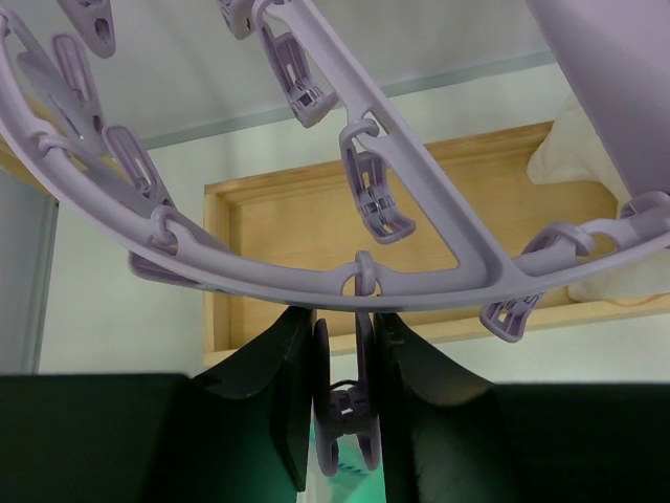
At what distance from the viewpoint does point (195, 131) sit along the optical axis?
0.649m

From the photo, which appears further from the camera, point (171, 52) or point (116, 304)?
point (116, 304)

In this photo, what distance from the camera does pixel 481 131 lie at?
1.839 ft

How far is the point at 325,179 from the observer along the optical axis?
540 mm

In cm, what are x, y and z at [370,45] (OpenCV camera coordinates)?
(3.9, -27.5, 54.1)

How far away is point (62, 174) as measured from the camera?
0.127 m

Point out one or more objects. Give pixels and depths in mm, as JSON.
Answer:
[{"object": "peg", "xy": [335, 430], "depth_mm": 119}]

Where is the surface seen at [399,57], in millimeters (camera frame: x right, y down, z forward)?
(82, -271, 566)

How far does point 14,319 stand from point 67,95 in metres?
0.639

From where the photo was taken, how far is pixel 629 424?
0.103 feet

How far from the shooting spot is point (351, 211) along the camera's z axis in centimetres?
54.8

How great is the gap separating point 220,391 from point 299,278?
0.186 feet

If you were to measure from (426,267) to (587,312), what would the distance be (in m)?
0.178

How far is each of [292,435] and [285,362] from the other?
1.6 cm

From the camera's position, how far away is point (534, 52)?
58.6 cm

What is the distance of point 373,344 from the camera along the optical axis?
0.404ft

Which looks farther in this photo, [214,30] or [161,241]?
[214,30]
